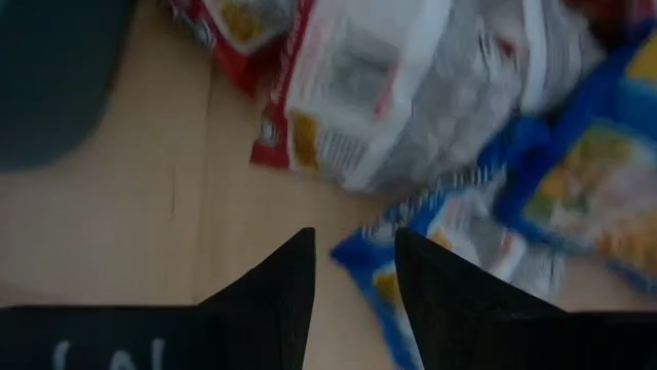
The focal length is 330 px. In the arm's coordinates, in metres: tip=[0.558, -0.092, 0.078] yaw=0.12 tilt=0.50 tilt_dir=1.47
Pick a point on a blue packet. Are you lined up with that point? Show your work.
Blue packet: pixel (382, 255)
Going straight down, the gripper lands at: (355, 245)
Error right in the image ≈ 0.010 m
Error up in the image ≈ -0.004 m
Image right, in the arm's axes = (cos(yaw), sin(yaw)) = (cos(0.12), sin(0.12)) = (0.993, 0.120)
Image up, in the arm's axes = (-sin(yaw), cos(yaw)) = (-0.120, 0.993)
Move = error right × image right + error up × image up = 0.010 × (0.993, 0.120) + (-0.004) × (-0.120, 0.993) = (0.010, -0.003) m
New position = tip + move = (0.558, -0.092) + (0.010, -0.003) = (0.568, -0.095) m
Length of the move = √(0.010² + (-0.003)²) = 0.010 m
Lined up (within 0.02 m)? 0.010 < 0.02, so yes
